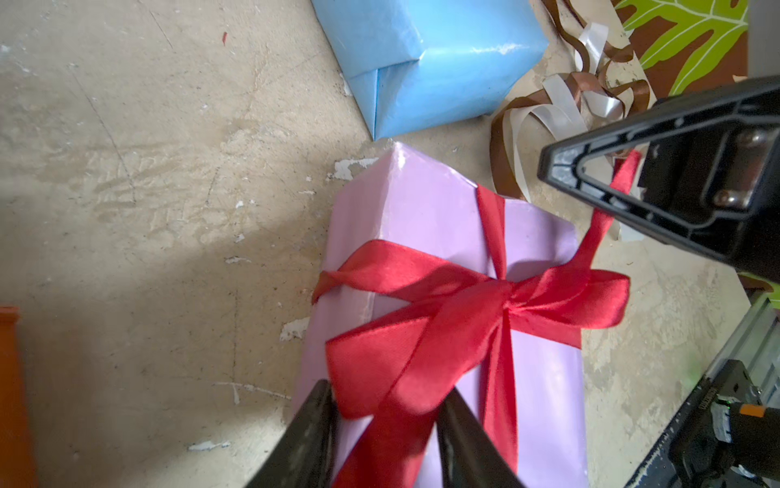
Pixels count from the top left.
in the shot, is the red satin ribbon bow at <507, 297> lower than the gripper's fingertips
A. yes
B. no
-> B. no
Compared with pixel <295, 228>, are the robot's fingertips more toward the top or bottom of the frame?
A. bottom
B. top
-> A. bottom
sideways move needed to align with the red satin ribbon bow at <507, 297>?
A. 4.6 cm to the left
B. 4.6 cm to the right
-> B. 4.6 cm to the right
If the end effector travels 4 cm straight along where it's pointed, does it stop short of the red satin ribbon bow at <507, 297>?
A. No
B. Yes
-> A. No
